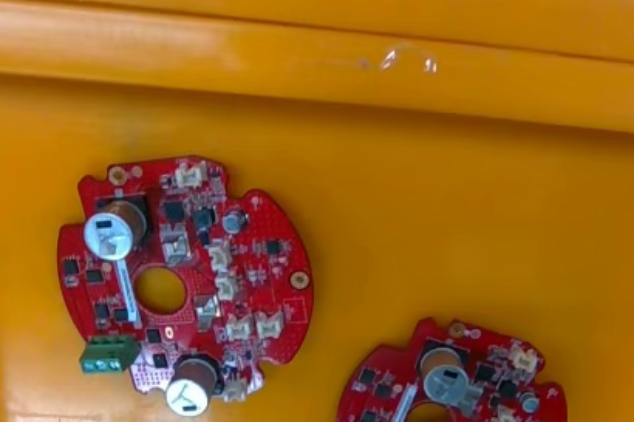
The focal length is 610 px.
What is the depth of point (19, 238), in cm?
21.5
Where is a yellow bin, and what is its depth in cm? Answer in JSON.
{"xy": [446, 68], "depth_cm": 13.5}
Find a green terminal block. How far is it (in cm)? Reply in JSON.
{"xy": [102, 353], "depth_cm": 21.7}
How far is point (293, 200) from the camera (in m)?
0.21
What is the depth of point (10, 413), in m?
0.25
